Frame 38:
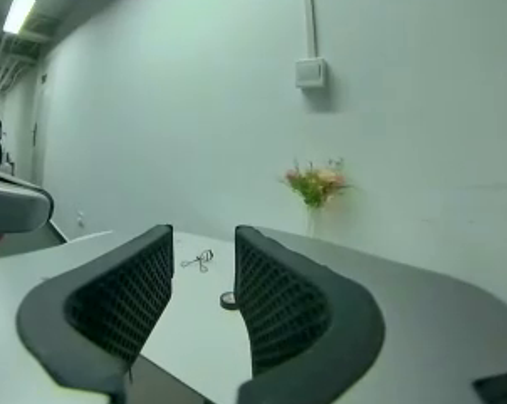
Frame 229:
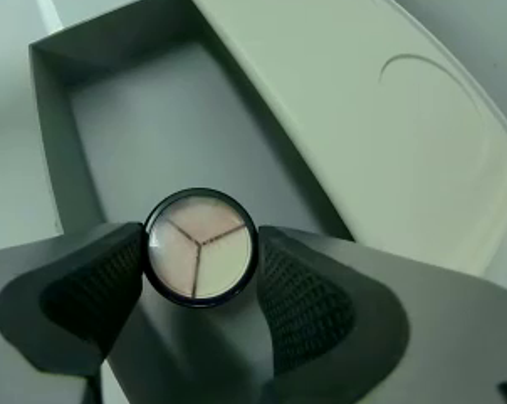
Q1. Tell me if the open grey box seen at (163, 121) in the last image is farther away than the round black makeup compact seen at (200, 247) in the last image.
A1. Yep

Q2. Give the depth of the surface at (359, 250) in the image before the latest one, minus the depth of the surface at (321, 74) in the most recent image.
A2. 63.8 centimeters

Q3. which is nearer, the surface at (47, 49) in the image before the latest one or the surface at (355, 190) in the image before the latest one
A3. The surface at (355, 190) in the image before the latest one

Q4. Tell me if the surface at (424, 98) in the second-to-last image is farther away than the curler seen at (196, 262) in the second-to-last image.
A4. Nope

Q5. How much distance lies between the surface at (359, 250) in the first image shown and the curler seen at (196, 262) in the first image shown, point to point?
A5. About 47.5 centimeters

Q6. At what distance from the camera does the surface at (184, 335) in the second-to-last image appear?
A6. About 49.5 centimeters

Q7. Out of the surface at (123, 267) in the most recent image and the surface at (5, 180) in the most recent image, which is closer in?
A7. The surface at (123, 267) in the most recent image

